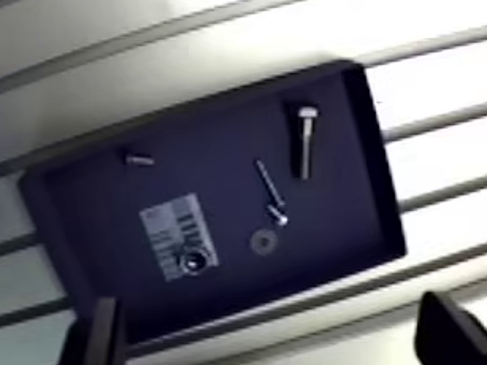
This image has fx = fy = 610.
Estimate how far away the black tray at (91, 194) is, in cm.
36.7
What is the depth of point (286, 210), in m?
0.375
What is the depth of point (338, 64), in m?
0.335
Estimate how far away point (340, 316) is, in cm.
41.4
